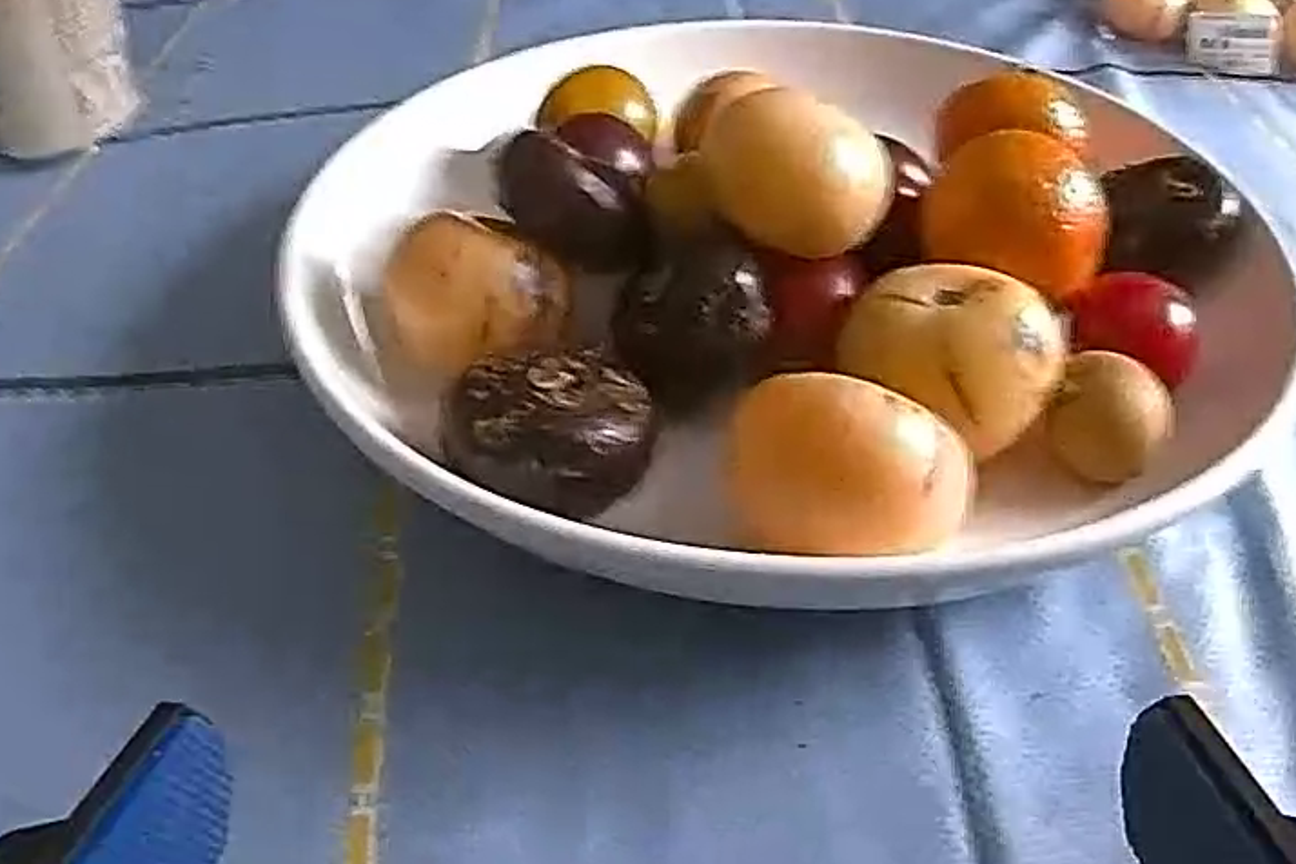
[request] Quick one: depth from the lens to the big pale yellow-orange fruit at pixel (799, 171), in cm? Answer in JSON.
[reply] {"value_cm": 23.2}
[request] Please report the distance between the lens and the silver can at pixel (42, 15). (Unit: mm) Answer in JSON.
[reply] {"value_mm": 349}
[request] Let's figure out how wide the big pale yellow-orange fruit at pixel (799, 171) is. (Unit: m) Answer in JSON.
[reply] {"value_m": 0.044}
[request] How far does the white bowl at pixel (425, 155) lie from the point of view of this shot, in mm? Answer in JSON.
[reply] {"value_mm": 316}
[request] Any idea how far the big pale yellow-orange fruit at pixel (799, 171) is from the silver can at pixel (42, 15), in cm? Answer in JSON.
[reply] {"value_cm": 30.1}
